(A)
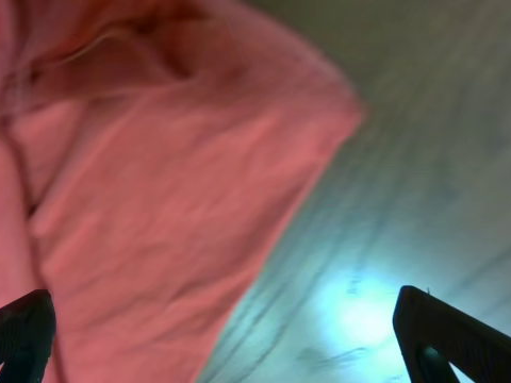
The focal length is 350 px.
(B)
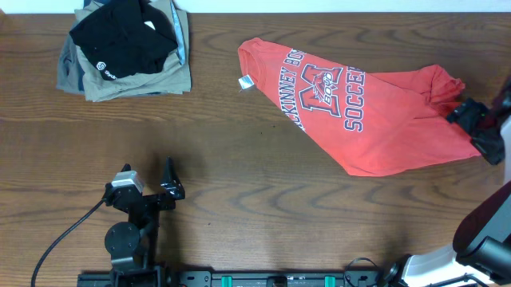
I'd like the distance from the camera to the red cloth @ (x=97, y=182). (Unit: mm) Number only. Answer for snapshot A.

193

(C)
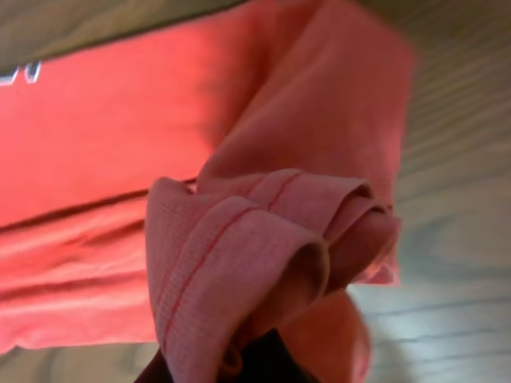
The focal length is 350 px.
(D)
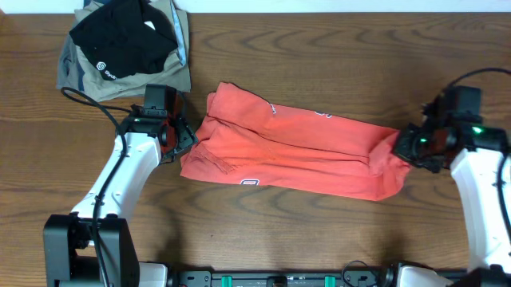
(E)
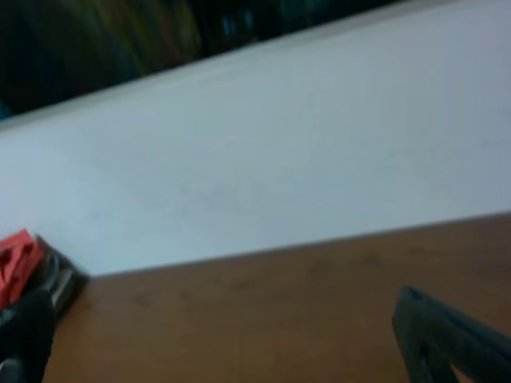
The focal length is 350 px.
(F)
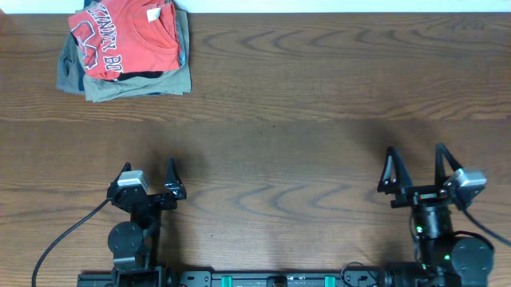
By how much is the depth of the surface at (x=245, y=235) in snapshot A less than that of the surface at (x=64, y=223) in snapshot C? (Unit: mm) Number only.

51

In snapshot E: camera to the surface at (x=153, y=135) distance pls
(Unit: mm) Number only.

636

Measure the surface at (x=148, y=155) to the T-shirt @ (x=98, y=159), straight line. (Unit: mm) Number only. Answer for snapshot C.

39

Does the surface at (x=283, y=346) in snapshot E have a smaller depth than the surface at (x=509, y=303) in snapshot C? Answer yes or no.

No

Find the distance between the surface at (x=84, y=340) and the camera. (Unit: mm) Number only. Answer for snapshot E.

576

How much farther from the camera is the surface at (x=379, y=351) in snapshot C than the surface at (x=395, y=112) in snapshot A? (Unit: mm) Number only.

44

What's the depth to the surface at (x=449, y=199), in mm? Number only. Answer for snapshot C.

206

